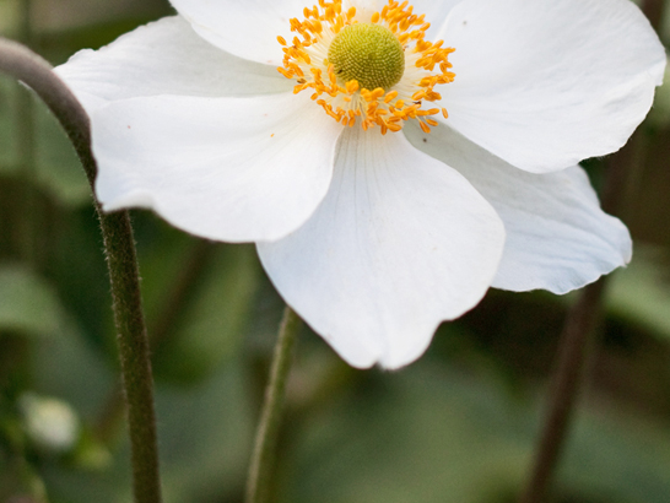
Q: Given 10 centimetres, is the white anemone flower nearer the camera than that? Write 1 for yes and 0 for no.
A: 0
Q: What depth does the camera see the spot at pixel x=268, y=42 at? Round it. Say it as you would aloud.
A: Twenty-three centimetres
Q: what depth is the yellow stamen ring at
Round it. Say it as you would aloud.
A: Twenty-three centimetres
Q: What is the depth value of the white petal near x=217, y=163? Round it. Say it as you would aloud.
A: Twenty-two centimetres
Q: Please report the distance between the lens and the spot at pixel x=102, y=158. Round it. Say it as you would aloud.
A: Twenty-one centimetres
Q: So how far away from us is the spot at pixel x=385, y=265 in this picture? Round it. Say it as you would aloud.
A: Twenty-two centimetres
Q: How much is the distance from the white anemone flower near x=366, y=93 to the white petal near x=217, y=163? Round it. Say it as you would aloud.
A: Two centimetres
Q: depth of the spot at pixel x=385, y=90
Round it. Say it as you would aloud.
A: Twenty-three centimetres
